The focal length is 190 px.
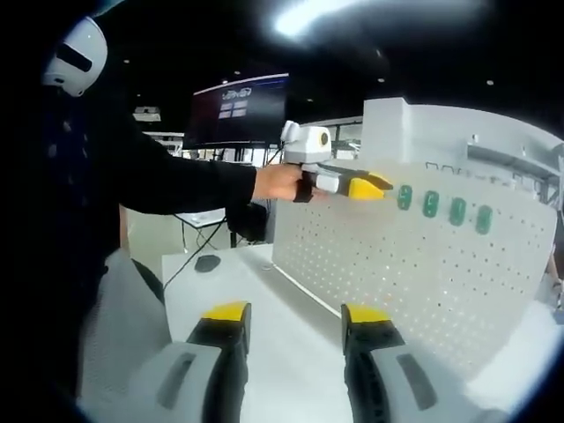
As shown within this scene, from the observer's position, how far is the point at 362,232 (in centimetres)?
36.4

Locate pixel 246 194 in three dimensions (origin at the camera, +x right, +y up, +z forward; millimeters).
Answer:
(-83, 39, 330)

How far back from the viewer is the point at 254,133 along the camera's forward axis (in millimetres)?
713

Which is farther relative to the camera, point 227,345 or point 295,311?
point 295,311

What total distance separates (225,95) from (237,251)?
29.16 inches

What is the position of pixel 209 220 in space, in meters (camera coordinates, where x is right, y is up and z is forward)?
(-0.340, -0.020, 0.715)

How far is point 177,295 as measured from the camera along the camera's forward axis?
15.08 inches

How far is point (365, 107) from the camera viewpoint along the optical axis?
2.567 m

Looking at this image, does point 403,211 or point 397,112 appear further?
point 397,112

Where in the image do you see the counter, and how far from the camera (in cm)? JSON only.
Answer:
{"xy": [265, 307], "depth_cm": 42.0}

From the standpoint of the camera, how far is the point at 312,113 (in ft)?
12.102

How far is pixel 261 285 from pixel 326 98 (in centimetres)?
339.6

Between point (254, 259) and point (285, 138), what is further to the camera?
point (254, 259)

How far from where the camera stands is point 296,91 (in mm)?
2817

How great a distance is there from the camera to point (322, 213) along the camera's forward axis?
45.3 cm

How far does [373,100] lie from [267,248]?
9.777 ft

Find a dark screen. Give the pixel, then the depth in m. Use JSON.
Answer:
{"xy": [238, 110], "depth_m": 0.721}

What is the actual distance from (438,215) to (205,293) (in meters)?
0.545

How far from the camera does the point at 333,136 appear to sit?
402.4cm
